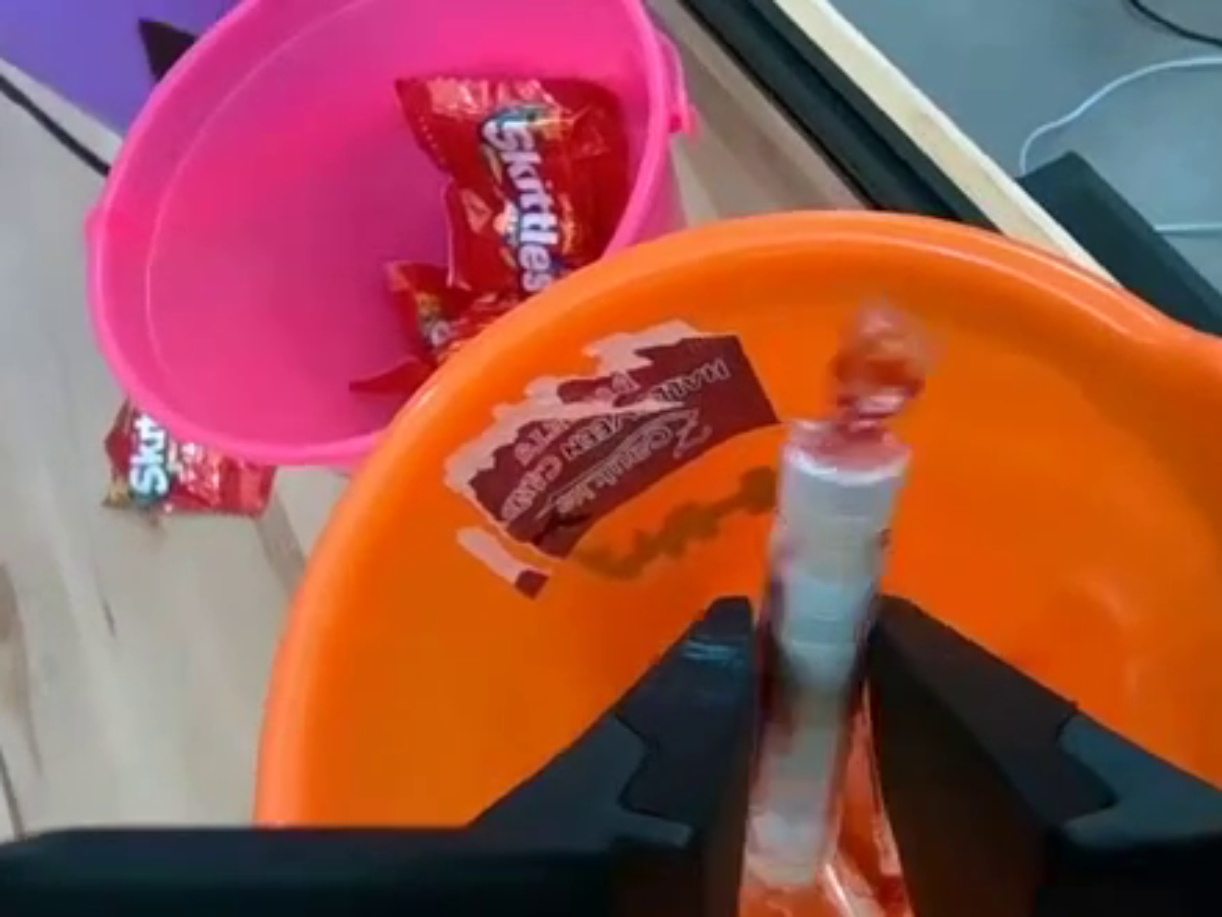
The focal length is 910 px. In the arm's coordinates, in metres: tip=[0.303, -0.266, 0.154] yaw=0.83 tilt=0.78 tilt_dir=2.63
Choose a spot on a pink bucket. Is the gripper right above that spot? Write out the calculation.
Pink bucket: pixel (270, 195)
Where the gripper would land: (833, 649)
Gap right in the picture ≈ -0.162 m
Gap up in the picture ≈ 0.151 m
Picture right, in the arm's axes = (cos(yaw), sin(yaw)) = (cos(0.83), sin(0.83)) = (0.675, 0.738)
Picture up, in the arm's axes = (-sin(yaw), cos(yaw)) = (-0.738, 0.675)
Move = gap right · picture right + gap up · picture up = -0.162 · (0.675, 0.738) + 0.151 · (-0.738, 0.675) = (-0.221, -0.018) m
Goal = tip + move = (0.303, -0.266) + (-0.221, -0.018) = (0.082, -0.284) m
Length of the move = √((-0.221)² + (-0.018)²) = 0.222 m
Lined up (within 0.02 m)? 0.222 ≥ 0.02, so no
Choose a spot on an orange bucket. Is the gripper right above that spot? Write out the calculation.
Orange bucket: pixel (1126, 541)
Where the gripper would land: (833, 649)
Gap right in the picture ≈ 0.045 m
Gap up in the picture ≈ 0.028 m
Picture right, in the arm's axes = (cos(yaw), sin(yaw)) = (cos(0.83), sin(0.83)) = (0.675, 0.738)
Picture up, in the arm's axes = (-sin(yaw), cos(yaw)) = (-0.738, 0.675)
Move = gap right · picture right + gap up · picture up = 0.045 · (0.675, 0.738) + 0.028 · (-0.738, 0.675) = (0.010, 0.052) m
Goal = tip + move = (0.303, -0.266) + (0.010, 0.052) = (0.313, -0.214) m
Length of the move = √(0.010² + 0.052²) = 0.053 m
Lined up (within 0.02 m)? 0.053 ≥ 0.02, so no
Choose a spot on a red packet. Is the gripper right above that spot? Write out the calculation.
Red packet: pixel (173, 475)
Where the gripper would land: (833, 649)
Gap right in the picture ≈ -0.255 m
Gap up in the picture ≈ 0.107 m
Picture right, in the arm's axes = (cos(yaw), sin(yaw)) = (cos(0.83), sin(0.83)) = (0.675, 0.738)
Picture up, in the arm's axes = (-sin(yaw), cos(yaw)) = (-0.738, 0.675)
Move = gap right · picture right + gap up · picture up = -0.255 · (0.675, 0.738) + 0.107 · (-0.738, 0.675) = (-0.251, -0.116) m
Goal = tip + move = (0.303, -0.266) + (-0.251, -0.116) = (0.052, -0.382) m
Length of the move = √((-0.251)² + (-0.116)²) = 0.277 m
Lined up (within 0.02 m)? 0.277 ≥ 0.02, so no
